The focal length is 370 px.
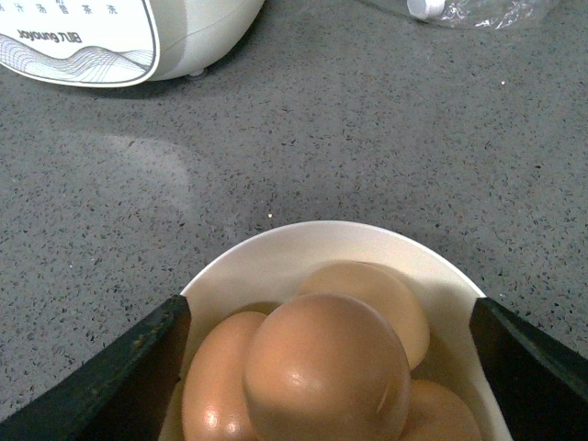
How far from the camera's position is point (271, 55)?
11.52 inches

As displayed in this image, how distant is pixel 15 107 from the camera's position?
28.3cm

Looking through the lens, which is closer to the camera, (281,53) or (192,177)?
(192,177)

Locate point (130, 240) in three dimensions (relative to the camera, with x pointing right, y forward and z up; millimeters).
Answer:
(-91, 202, -8)

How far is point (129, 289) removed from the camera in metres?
0.185

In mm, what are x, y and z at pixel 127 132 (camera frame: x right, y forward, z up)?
(-117, 254, 64)

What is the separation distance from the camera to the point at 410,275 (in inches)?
5.14

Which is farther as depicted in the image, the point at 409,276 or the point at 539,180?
the point at 539,180

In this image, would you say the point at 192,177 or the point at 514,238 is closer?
the point at 514,238

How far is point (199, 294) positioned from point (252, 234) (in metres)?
0.069

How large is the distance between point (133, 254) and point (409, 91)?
0.207m

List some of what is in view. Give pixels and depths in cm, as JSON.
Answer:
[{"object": "cream-white round bowl", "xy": [277, 243], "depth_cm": 13.8}, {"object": "smooth orange-brown egg", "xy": [326, 368], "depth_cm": 7.6}]

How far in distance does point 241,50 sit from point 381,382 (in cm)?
29.1

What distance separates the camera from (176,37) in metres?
0.223

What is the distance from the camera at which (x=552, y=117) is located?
22.9 centimetres

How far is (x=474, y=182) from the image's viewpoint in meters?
0.205

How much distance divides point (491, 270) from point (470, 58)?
0.584ft

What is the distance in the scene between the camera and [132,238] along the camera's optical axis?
0.665 ft
